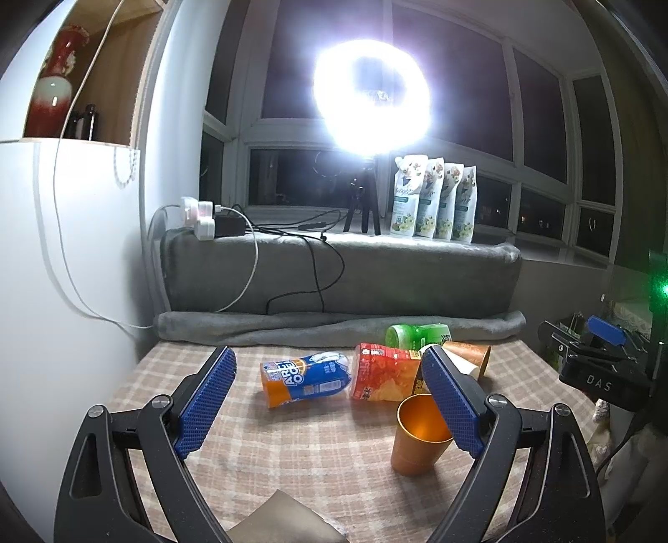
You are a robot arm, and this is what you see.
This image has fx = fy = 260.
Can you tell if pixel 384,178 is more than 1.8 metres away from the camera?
No.
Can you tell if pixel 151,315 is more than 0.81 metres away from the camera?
No.
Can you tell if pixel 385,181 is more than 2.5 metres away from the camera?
No.
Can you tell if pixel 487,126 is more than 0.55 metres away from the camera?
Yes.
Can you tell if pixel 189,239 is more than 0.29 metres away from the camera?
Yes.
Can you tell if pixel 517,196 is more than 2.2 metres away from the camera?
No.
